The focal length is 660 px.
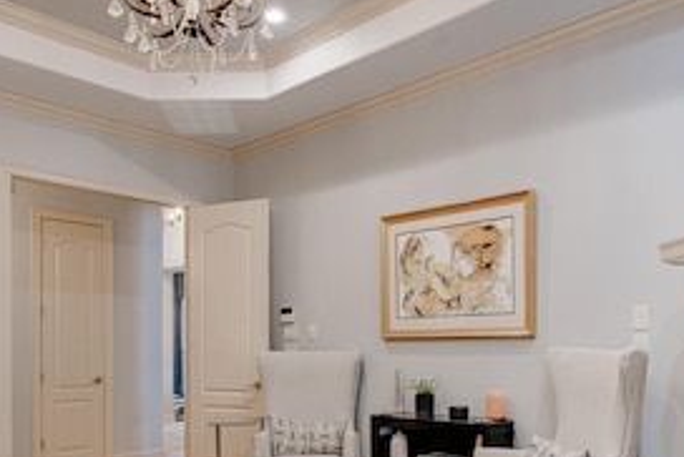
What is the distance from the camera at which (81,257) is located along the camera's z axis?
5915 mm

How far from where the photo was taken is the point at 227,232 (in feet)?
16.6

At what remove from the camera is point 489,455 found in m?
3.33

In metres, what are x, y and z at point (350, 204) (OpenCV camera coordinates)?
(0.05, -0.13, 4.81)

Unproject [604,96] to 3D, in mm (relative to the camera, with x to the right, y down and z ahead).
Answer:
(1337, -631, 3647)

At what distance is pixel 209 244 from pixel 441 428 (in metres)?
2.31

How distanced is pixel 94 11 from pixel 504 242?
269 centimetres

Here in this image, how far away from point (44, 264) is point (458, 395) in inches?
147

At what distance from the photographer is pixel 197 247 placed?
16.8 feet

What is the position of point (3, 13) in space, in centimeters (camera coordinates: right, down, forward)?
(-191, -116, 392)

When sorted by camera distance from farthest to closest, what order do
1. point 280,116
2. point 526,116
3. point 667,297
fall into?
point 280,116 → point 526,116 → point 667,297

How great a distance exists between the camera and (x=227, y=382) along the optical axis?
4.85m

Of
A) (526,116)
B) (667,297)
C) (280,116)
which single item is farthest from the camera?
(280,116)

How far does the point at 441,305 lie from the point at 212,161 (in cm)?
244

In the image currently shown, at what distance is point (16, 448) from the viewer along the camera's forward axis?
4.94 m

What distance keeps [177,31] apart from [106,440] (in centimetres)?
426

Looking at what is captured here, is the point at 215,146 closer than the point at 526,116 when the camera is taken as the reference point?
No

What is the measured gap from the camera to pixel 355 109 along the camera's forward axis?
4846 mm

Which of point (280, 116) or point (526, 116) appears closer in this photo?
point (526, 116)

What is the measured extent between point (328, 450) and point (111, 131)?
2729 millimetres

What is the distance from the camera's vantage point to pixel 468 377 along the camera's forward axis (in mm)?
3987

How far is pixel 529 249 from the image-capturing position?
3.78 meters

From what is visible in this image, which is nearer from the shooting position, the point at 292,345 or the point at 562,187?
the point at 562,187
